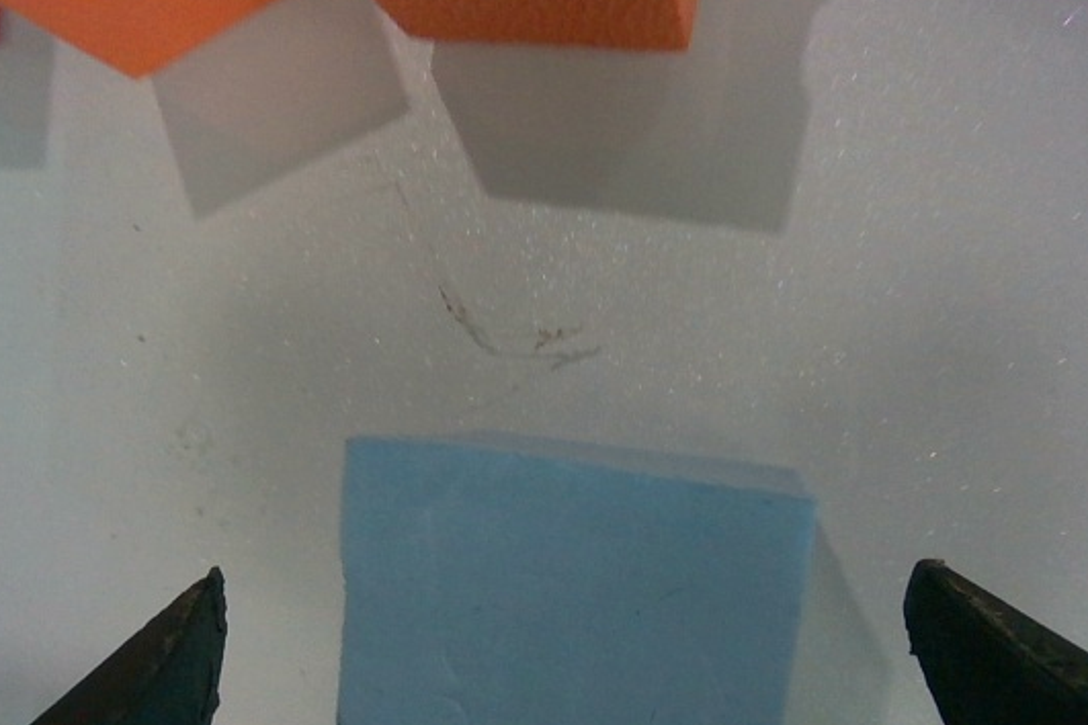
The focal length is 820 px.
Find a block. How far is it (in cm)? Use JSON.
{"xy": [574, 615], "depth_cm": 9.6}
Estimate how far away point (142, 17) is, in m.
0.175
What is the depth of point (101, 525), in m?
0.202
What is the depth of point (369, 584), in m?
0.106
